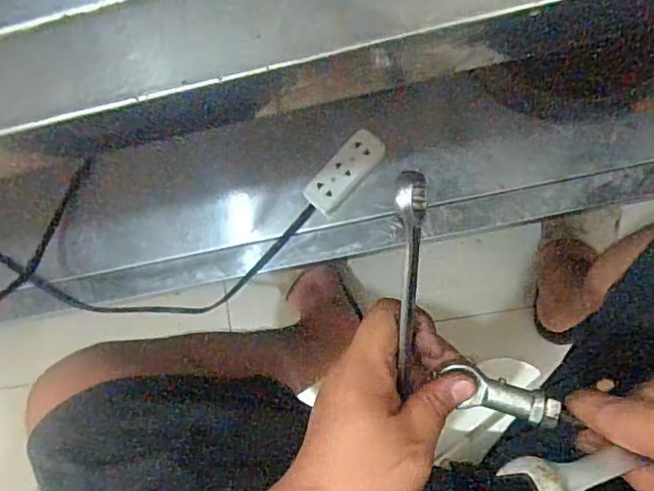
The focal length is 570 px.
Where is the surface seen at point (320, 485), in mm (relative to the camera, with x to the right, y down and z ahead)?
(-4, 128, 296)

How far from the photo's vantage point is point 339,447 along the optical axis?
296mm

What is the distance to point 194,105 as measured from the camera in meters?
0.713

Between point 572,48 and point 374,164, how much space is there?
10.32 inches

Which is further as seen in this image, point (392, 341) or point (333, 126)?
point (333, 126)

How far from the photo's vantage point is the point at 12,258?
75.6cm

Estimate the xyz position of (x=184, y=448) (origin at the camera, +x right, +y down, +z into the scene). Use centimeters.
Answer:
(-10.9, 15.6, 43.6)

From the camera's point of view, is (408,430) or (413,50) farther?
(413,50)

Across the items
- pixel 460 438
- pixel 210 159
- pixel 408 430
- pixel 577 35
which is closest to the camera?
pixel 408 430

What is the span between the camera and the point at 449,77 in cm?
66.5

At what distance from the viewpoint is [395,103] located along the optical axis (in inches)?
26.53

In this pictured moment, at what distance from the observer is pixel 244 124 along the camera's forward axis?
70.7cm

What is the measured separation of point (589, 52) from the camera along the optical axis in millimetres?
646

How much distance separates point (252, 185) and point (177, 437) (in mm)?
359

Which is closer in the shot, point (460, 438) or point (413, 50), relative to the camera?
point (460, 438)

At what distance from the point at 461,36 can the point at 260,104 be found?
248mm

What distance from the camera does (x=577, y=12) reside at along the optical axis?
635 mm

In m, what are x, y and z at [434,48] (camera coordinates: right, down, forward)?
(0.124, -0.226, 0.659)

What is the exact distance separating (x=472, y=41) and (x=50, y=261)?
1.925 ft

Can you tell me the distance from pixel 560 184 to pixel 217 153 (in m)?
0.417

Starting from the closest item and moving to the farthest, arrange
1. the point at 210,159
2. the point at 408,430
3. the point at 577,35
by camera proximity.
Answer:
1. the point at 408,430
2. the point at 577,35
3. the point at 210,159

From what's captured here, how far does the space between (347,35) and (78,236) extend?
0.424m

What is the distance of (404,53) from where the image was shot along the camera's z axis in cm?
66.3
